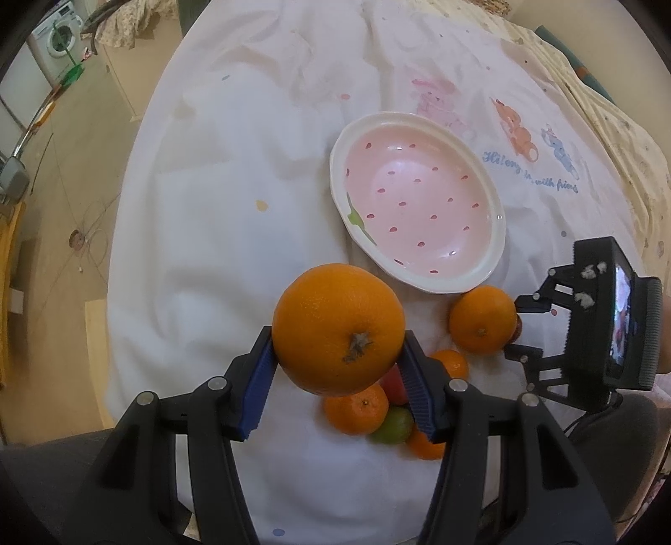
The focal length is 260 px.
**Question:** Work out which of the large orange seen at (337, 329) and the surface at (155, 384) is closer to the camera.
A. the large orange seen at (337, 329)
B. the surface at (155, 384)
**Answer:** A. the large orange seen at (337, 329)

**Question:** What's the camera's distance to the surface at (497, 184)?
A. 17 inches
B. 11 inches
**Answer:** B. 11 inches

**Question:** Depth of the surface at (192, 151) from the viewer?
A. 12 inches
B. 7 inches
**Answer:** B. 7 inches

